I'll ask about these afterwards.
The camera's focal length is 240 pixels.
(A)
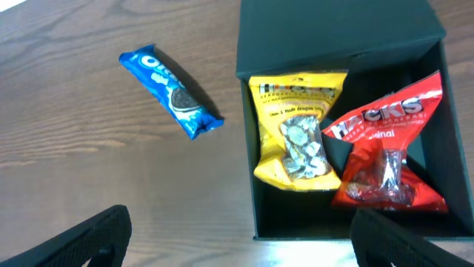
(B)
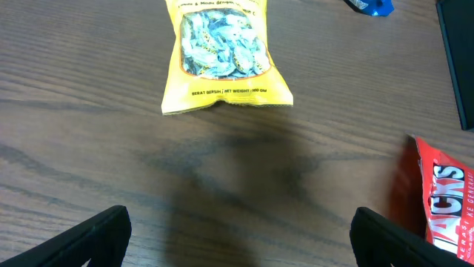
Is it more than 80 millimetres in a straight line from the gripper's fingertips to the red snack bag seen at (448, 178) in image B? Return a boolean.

True

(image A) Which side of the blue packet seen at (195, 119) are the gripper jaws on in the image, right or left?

right

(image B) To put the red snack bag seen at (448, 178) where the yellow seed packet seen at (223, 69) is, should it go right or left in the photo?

left

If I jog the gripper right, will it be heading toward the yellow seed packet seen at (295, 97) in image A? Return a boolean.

True

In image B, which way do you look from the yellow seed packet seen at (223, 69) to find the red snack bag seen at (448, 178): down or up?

down

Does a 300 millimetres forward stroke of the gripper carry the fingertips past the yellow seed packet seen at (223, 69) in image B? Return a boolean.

True

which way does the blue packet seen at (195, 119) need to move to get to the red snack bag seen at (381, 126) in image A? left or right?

right

